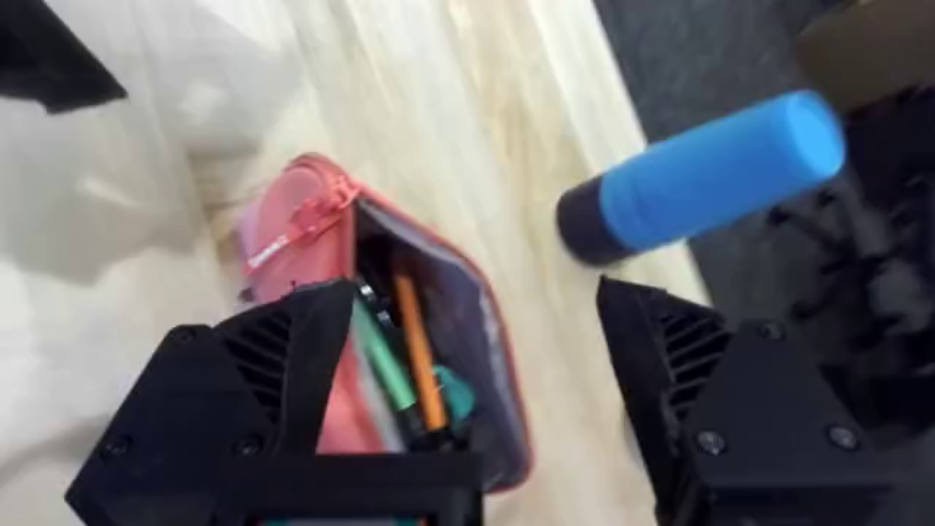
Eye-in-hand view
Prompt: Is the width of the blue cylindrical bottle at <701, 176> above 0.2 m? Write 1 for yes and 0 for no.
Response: 0

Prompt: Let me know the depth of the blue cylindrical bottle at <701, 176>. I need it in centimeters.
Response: Somewhere near 33.9 cm.

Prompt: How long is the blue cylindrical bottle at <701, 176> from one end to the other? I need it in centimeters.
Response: About 20.2 cm.

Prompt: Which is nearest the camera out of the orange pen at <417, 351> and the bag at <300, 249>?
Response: Closer: the bag

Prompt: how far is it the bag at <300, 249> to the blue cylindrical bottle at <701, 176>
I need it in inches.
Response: approx 9.7 in

